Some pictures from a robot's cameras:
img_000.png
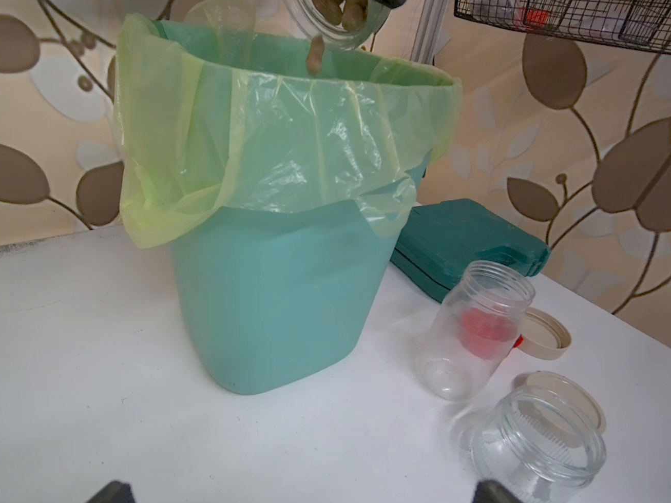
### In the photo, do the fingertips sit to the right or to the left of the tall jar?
left

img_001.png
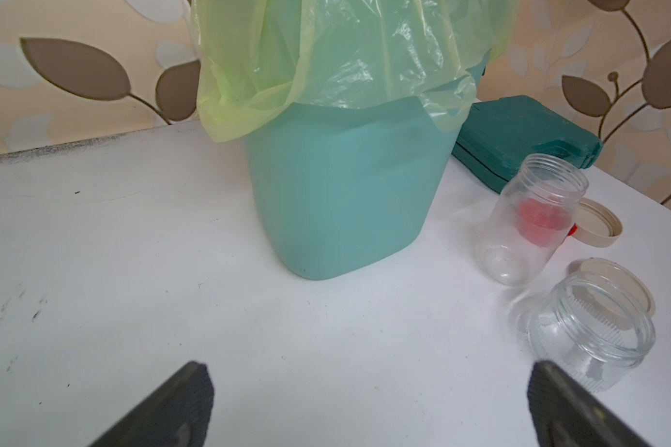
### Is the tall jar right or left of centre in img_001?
right

